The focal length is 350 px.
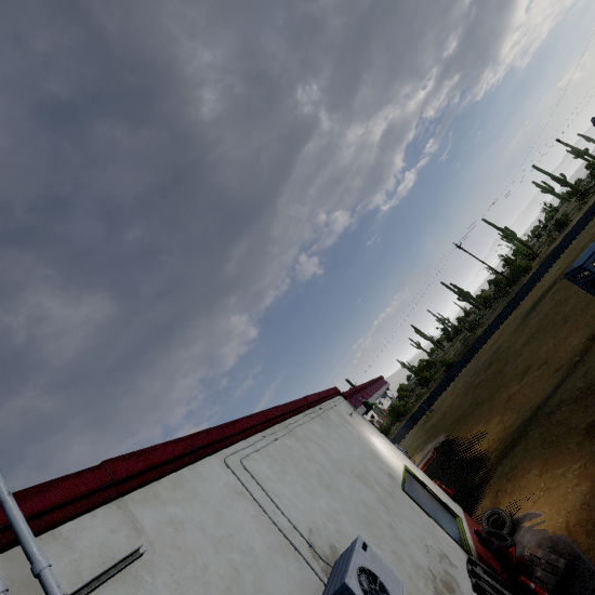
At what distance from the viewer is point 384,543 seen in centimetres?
447

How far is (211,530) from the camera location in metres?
2.75

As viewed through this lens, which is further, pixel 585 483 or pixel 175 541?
pixel 585 483

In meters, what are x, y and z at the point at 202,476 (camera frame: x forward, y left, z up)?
(3.21, 0.89, -1.69)

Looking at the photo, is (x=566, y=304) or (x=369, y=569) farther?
(x=566, y=304)

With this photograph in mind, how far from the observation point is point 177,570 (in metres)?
2.29

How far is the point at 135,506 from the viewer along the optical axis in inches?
97.4

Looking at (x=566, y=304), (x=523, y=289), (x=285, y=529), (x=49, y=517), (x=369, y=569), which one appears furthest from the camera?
(x=523, y=289)

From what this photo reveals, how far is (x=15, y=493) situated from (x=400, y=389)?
65052 millimetres

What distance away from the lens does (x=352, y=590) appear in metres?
2.63

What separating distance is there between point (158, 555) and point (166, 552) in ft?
0.22

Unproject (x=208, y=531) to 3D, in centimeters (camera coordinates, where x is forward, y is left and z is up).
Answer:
(272, 71, -188)

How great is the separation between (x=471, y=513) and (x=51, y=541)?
1154 centimetres

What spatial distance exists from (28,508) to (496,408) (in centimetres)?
1731

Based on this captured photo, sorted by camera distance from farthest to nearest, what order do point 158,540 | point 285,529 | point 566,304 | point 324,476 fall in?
point 566,304, point 324,476, point 285,529, point 158,540

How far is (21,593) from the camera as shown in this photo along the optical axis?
166 centimetres

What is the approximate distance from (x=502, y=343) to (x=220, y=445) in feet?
79.2

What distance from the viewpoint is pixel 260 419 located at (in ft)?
15.9

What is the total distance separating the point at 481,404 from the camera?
17667mm

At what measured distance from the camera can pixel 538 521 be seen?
23.5 ft

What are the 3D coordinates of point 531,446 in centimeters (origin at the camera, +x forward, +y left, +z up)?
(982, -668, -428)

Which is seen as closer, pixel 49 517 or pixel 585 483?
pixel 49 517

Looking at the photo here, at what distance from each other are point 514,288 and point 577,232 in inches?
445
